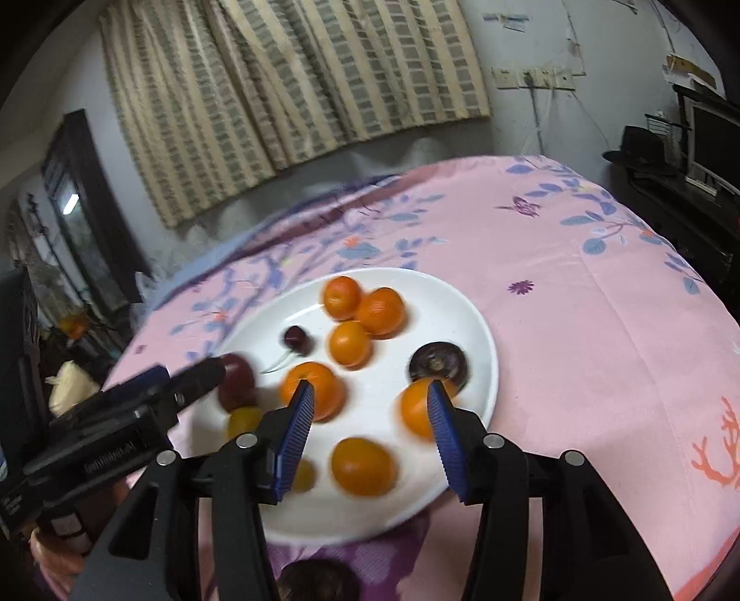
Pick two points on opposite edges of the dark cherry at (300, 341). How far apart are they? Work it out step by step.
Real size ≈ 2.9 cm
Opposite edges: (284, 332), (311, 347)
Size in the image = √((311 − 284)² + (347 − 332)²) = 31 px
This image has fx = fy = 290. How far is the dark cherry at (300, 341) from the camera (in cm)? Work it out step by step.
Depth = focal length × real size / size in the image = 290 × 2.9 / 31 = 27.1 cm
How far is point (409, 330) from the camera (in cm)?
24.7
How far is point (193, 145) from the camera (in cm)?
86.4
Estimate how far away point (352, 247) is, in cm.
40.2
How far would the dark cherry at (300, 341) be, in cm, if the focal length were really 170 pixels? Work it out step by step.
Depth = focal length × real size / size in the image = 170 × 2.9 / 31 = 15.9 cm
